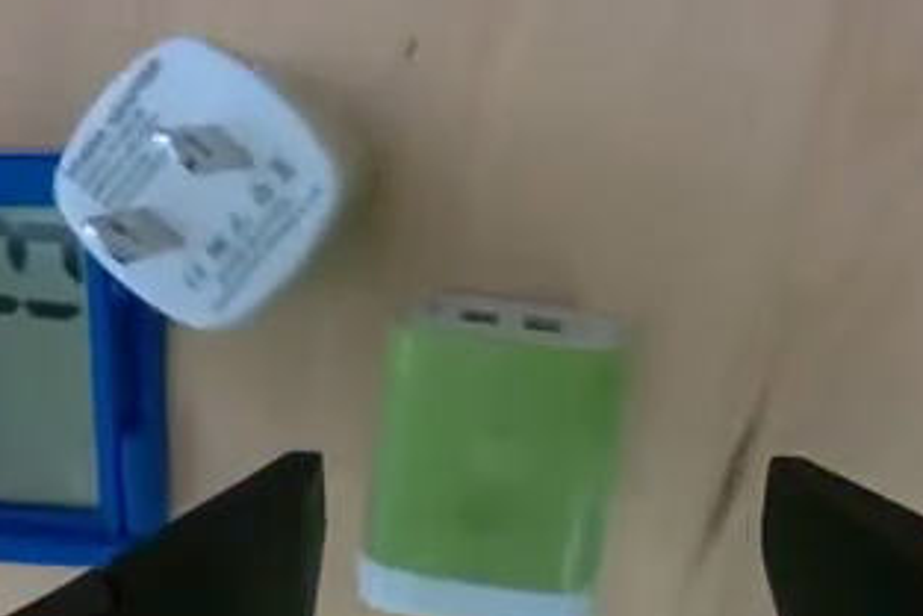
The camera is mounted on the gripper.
Input: Treating the picture as a map oriented with south at the top, which is further south: the white plug or the green charger?
[a] the white plug
[b] the green charger
Output: [a]
Input: If the image were rotated 90 degrees counterclockwise, would the white plug be below or above the green charger?
[a] above
[b] below
Output: [b]
Input: Is the horizontal gap from the white plug to the right edge bigger than half the image width?
[a] no
[b] yes
Output: [b]
